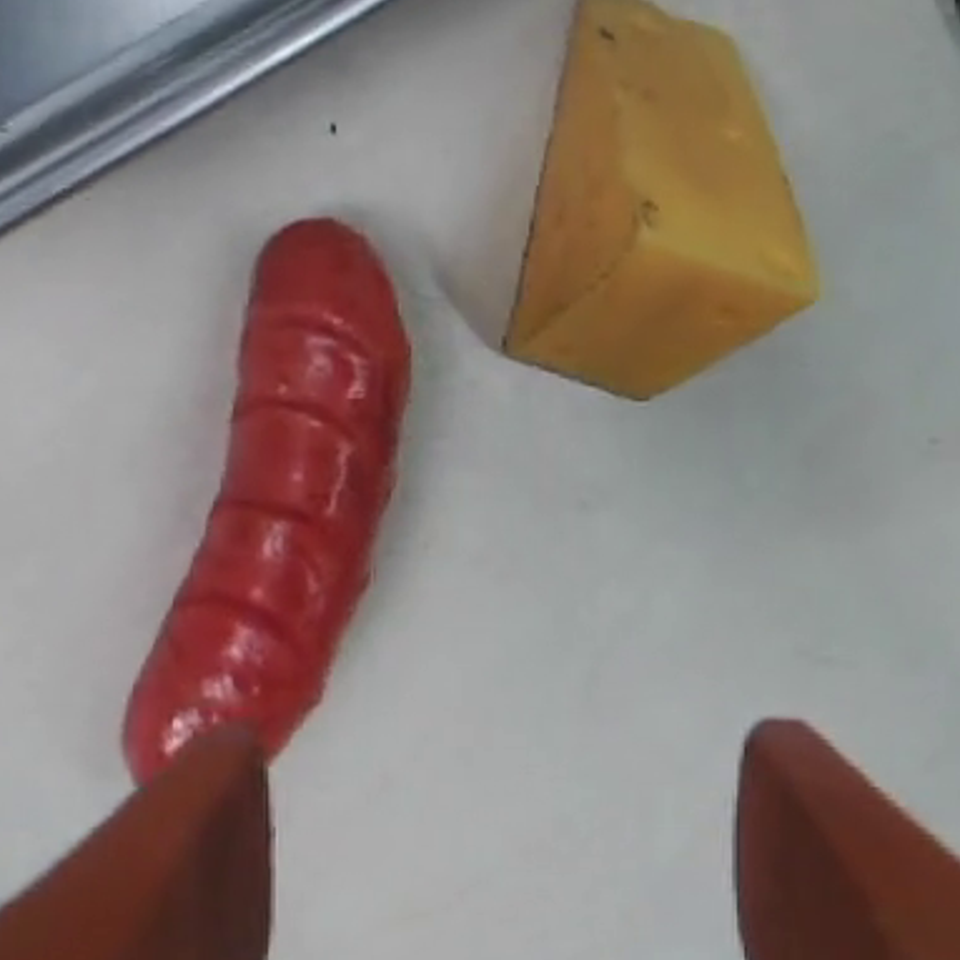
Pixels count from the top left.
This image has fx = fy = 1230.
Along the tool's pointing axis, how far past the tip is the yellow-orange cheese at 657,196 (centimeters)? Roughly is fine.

Still 9 centimeters.

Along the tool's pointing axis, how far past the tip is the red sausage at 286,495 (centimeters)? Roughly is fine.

Still 7 centimeters.

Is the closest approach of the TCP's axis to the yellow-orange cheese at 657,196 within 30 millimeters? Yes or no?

no

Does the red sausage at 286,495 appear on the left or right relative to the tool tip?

Pretty sure it's left.

